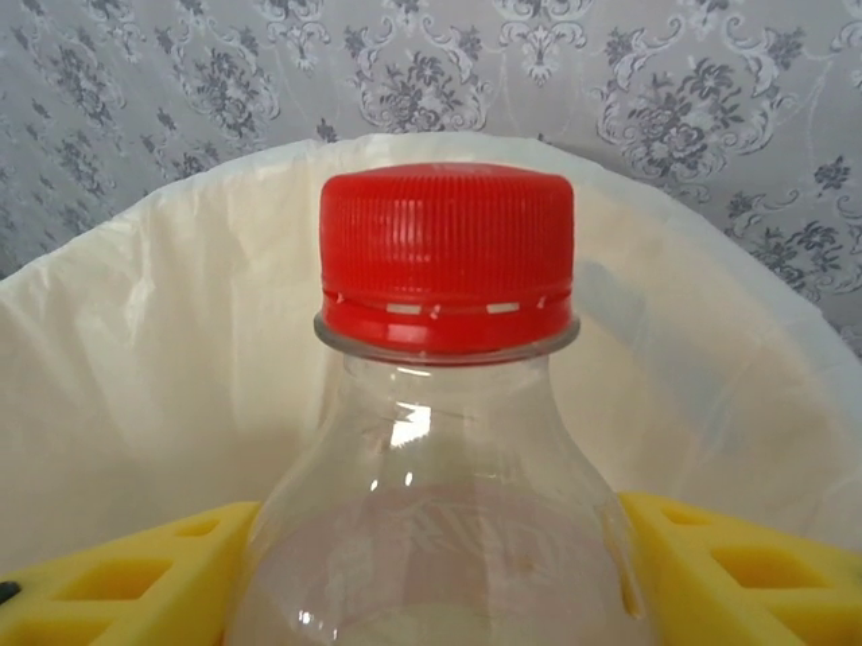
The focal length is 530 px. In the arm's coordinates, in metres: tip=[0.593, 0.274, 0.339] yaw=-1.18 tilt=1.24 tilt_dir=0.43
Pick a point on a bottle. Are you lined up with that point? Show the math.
Bottle: at (445, 517)
Where the gripper would land if lowered vertically: (438, 522)
Offset right in the picture ≈ 0.004 m
Offset up in the picture ≈ -0.010 m
Picture right, in the arm's axes = (cos(yaw), sin(yaw)) = (cos(-1.18), sin(-1.18)) = (0.381, -0.925)
Picture up, in the arm's axes = (-sin(yaw), cos(yaw)) = (0.925, 0.381)
Move = offset right * picture right + offset up * picture up = 0.004 * (0.381, -0.925) + (-0.010) * (0.925, 0.381) = (-0.008, -0.008) m
Goal = tip + move = (0.593, 0.274) + (-0.008, -0.008) = (0.585, 0.266) m
Length of the move = sqrt((-0.008)^2 + (-0.008)^2) = 0.011 m
Lined up (within 0.02 m)? 0.011 < 0.02, so yes
